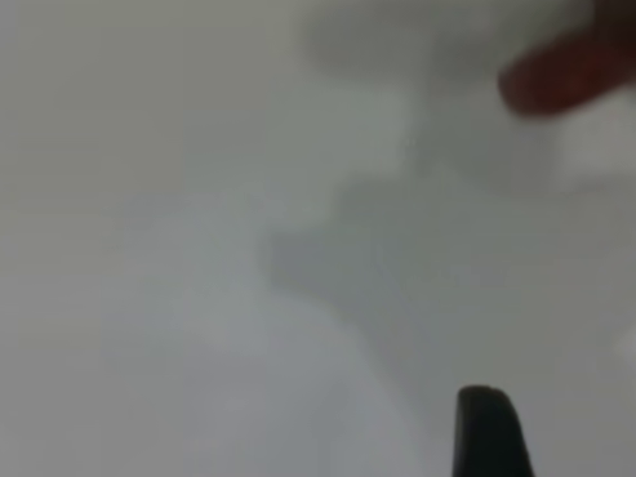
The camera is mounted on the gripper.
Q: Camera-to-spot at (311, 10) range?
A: 27.9 centimeters
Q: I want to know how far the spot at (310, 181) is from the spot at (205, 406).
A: 10.3 centimeters
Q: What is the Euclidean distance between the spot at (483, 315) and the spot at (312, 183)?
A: 8.0 centimeters
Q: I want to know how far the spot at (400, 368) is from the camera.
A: 30.1 centimeters
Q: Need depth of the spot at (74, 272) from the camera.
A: 31.7 centimeters
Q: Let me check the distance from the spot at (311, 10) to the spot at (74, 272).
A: 13.7 centimeters
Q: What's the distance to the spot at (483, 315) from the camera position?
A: 29.1 centimeters
